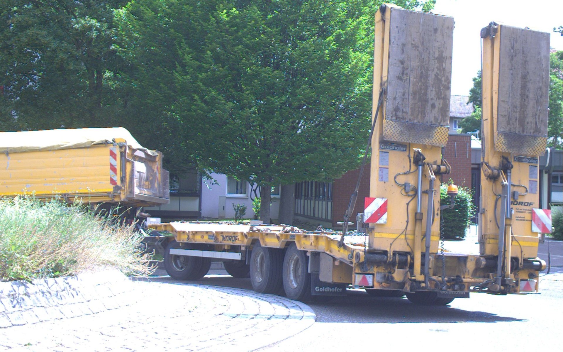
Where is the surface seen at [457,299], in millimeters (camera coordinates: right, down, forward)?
(2336, 1655, 13194)

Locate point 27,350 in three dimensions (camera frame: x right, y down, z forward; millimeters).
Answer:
(-1974, 1382, 7865)

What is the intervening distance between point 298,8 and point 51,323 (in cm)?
1488

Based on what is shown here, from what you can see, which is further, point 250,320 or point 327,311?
point 327,311

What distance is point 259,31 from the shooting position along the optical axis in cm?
2298

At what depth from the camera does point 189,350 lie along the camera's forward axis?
8388 mm

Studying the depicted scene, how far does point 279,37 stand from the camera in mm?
23058

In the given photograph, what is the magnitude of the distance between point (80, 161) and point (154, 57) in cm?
538

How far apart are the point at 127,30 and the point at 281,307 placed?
47.0 ft

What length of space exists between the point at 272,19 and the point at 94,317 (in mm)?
15493

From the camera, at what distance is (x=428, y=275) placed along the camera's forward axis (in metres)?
11.1

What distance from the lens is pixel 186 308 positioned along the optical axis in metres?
11.3

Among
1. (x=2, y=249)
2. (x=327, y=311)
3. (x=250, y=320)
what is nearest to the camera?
(x=2, y=249)

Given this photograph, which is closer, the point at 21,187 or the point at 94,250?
the point at 94,250

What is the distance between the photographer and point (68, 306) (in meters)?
9.55

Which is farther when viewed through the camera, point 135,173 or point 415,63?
point 135,173

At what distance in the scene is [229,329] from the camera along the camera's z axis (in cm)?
982

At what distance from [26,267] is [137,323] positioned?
1189 mm

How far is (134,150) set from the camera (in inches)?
788

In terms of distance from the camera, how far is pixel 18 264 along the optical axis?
961 centimetres

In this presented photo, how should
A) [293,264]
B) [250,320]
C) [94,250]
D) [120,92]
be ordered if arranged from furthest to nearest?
[120,92], [293,264], [250,320], [94,250]

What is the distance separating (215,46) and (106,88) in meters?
8.36

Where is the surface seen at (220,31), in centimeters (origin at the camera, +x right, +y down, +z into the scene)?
(-138, -327, 2344)
